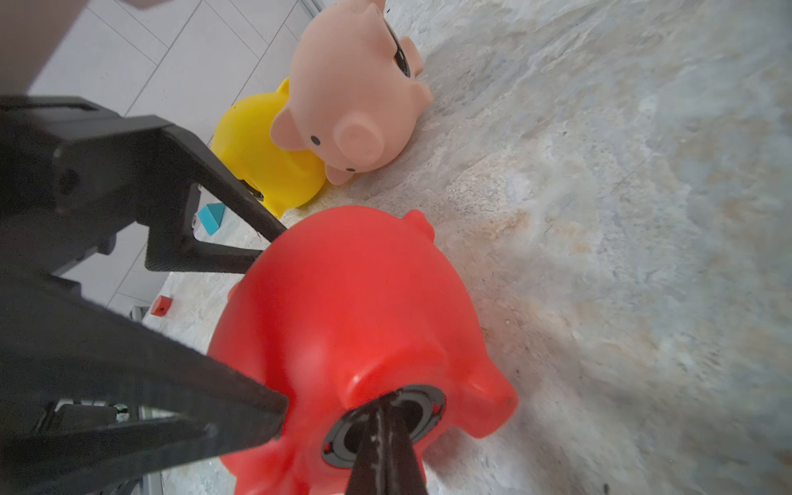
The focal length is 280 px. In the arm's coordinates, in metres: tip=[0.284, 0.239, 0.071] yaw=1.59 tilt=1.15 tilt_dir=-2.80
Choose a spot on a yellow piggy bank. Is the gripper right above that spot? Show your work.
Yellow piggy bank: at (281, 176)
Going straight down, the gripper lands at: (385, 421)
Offset right in the picture ≈ -0.115 m
Offset up in the picture ≈ 0.190 m
Picture right, in the arm's axes = (cos(yaw), sin(yaw)) = (cos(1.59), sin(1.59)) = (-0.019, 1.000)
Picture up, in the arm's axes = (-sin(yaw), cos(yaw)) = (-1.000, -0.019)
Move = offset right × picture right + offset up × picture up = -0.115 × (-0.019, 1.000) + 0.190 × (-1.000, -0.019) = (-0.188, -0.119) m
Target = tip + move = (0.284, 0.239) + (-0.188, -0.119) = (0.096, 0.120) m
Distance to move = √((-0.188)² + (-0.119)²) = 0.222 m
Lined up (within 0.02 m)? 0.222 ≥ 0.02, so no
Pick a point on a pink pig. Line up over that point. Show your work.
Pink pig: at (359, 100)
Going straight down, the gripper lands at: (385, 421)
Offset right in the picture ≈ -0.013 m
Offset up in the picture ≈ 0.181 m
Picture right, in the arm's axes = (cos(yaw), sin(yaw)) = (cos(1.59), sin(1.59)) = (-0.019, 1.000)
Picture up, in the arm's axes = (-sin(yaw), cos(yaw)) = (-1.000, -0.019)
Move = offset right × picture right + offset up × picture up = -0.013 × (-0.019, 1.000) + 0.181 × (-1.000, -0.019) = (-0.181, -0.016) m
Target = tip + move = (0.284, 0.239) + (-0.181, -0.016) = (0.103, 0.223) m
Distance to move = √((-0.181)² + (-0.016)²) = 0.182 m
Lined up to begin with (within 0.02 m)? 0.182 ≥ 0.02, so no
